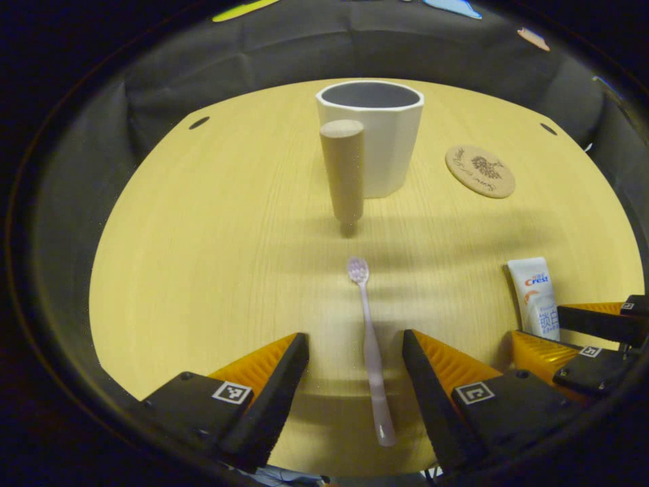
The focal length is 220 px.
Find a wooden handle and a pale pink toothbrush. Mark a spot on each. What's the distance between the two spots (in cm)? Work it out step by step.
Wooden handle: at (342, 168), depth ≈ 11.0 cm
Pale pink toothbrush: at (371, 344), depth ≈ 14.2 cm
Gap in the image plane ≈ 12.9 cm
Depth gap = 14.2 - 11.0 = 3.2 cm
Straight-line distance = √(gap in the image plane² + depth gap²) = √(12.9² + 3.2²) = 13.3 cm
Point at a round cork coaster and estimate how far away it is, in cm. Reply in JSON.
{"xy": [481, 172], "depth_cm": 20.8}
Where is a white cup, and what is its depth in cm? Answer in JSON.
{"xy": [376, 132], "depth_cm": 12.6}
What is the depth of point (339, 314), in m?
0.158
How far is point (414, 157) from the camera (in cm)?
22.1
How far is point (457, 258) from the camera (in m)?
0.173
